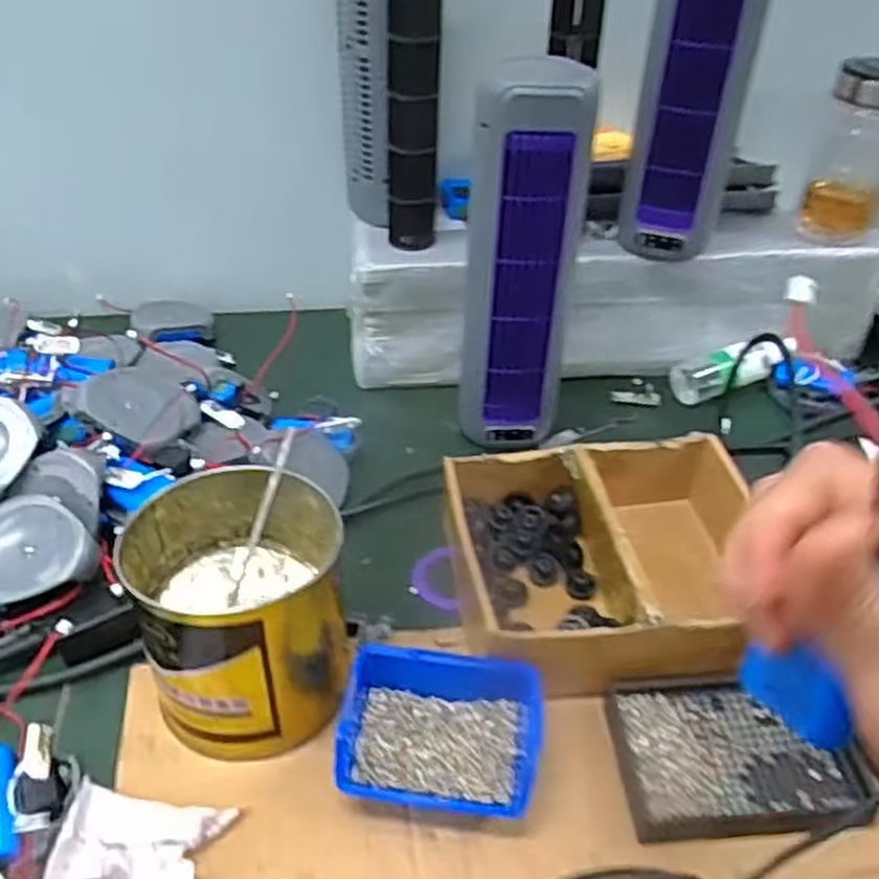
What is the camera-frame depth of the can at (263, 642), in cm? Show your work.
Opposite edges: (234, 465), (234, 761)
Real size parallel to the image plane ≈ 17.7 cm
Size in pixels = 761 − 465 = 296 px
Focal length ≈ 830 px
Distance = focal length × real size / size in pixels = 830 × 17.7 / 296 = 49.6 cm
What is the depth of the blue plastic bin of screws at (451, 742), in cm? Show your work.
Opposite edges: (334, 735), (544, 735)
Real size parallel to the image plane ≈ 12.2 cm
Size in pixels = 544 − 334 = 210 px
Distance = focal length × real size / size in pixels = 830 × 12.2 / 210 = 48.2 cm
